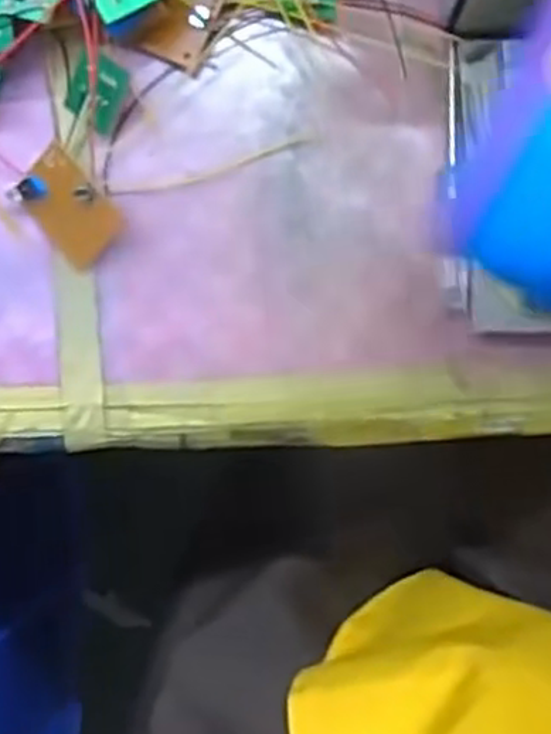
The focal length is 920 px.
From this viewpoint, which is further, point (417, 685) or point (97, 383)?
point (417, 685)

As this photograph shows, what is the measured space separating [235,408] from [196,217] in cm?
7.6

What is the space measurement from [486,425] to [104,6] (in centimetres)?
21.5

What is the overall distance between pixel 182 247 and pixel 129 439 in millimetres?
81

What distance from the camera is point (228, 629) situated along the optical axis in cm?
46.5

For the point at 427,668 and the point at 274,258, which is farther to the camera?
the point at 427,668

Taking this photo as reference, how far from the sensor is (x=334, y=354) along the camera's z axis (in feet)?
1.18

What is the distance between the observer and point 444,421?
0.36m

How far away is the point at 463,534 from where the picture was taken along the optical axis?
0.49 meters

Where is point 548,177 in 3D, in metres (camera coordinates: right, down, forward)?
(0.067, -0.048, 0.230)

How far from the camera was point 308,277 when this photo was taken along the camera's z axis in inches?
13.98

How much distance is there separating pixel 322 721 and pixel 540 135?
0.900 feet

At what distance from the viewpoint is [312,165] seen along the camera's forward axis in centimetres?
35.3

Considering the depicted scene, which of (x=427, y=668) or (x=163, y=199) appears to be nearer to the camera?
(x=163, y=199)

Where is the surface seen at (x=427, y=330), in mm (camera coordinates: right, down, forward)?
(57, -15, 359)

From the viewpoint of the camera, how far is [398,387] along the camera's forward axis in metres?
0.36

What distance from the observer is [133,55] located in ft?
1.15

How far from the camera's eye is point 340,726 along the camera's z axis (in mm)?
403

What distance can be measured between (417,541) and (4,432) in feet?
0.78

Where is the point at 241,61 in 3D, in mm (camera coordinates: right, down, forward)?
(-13, -122, 353)

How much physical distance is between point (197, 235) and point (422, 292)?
0.09 meters
